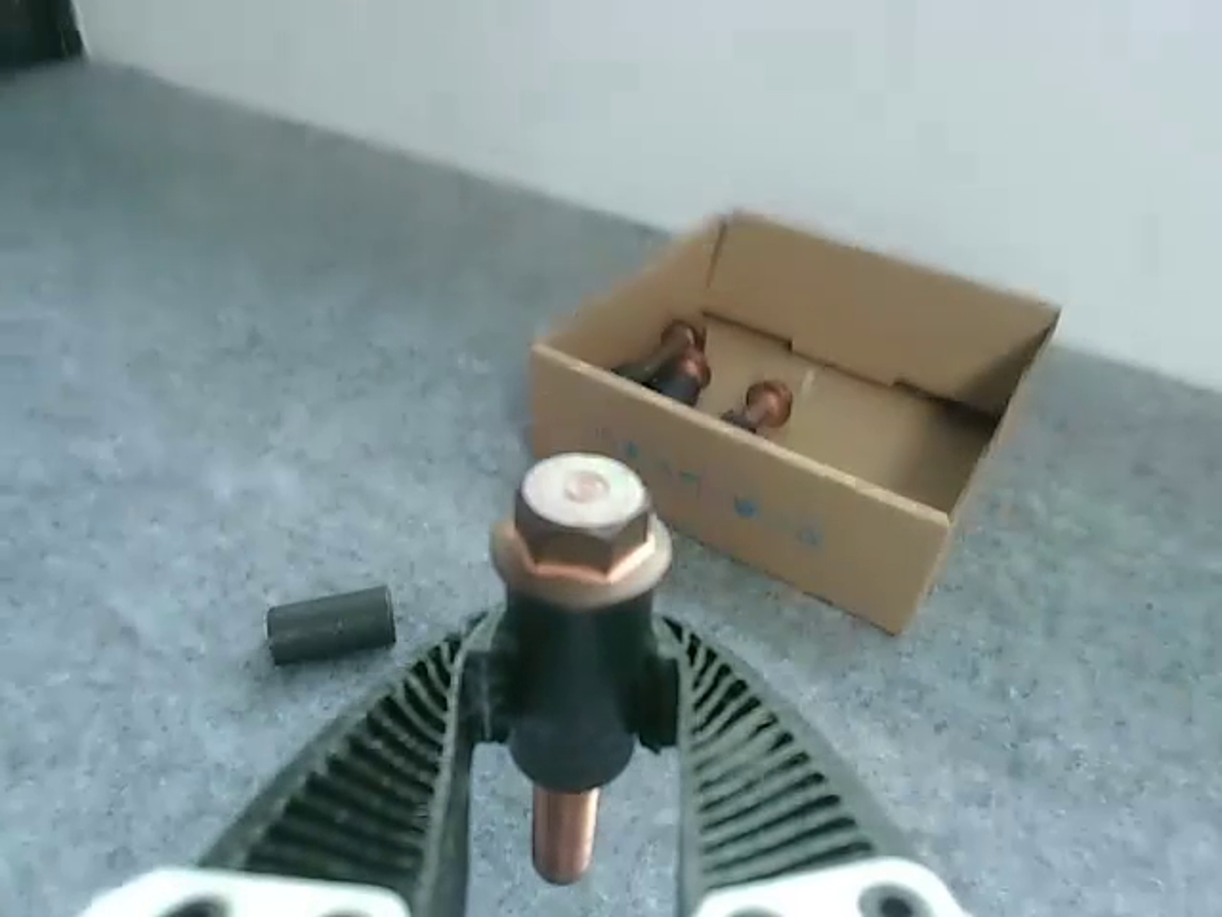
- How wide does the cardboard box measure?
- ~0.163 meters
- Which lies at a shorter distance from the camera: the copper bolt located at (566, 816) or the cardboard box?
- the copper bolt
